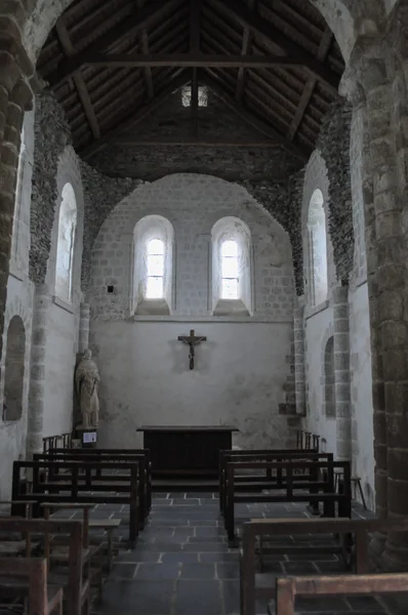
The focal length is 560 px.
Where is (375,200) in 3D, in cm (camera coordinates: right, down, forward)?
(151, -94, 488)

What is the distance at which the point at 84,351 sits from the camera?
12836mm

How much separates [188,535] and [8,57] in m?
5.47

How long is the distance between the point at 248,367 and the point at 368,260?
27.9 feet

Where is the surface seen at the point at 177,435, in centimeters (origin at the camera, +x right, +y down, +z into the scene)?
(-48, 235, 1023)

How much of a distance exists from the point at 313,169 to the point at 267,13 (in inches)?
135

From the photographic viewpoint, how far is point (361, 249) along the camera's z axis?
31.1 feet

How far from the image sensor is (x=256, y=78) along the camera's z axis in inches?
490

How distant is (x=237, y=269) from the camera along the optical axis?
1415 centimetres

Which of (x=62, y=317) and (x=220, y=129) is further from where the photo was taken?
(x=220, y=129)

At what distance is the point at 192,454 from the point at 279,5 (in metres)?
8.28

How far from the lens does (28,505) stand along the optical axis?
5613 mm

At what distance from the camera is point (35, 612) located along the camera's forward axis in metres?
2.46

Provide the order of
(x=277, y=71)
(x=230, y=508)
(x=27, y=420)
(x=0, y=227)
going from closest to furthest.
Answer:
(x=0, y=227), (x=230, y=508), (x=27, y=420), (x=277, y=71)

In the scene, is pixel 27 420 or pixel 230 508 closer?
pixel 230 508

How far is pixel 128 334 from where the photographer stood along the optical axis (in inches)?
523

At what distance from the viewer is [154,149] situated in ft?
45.3

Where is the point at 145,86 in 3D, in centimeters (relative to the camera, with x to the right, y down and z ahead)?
(-139, -521, 1311)

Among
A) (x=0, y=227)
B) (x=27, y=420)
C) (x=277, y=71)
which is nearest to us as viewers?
(x=0, y=227)

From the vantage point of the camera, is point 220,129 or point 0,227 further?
point 220,129

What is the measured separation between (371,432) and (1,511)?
223 inches

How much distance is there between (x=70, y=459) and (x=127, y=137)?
869 cm

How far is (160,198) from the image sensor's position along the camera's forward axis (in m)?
13.9
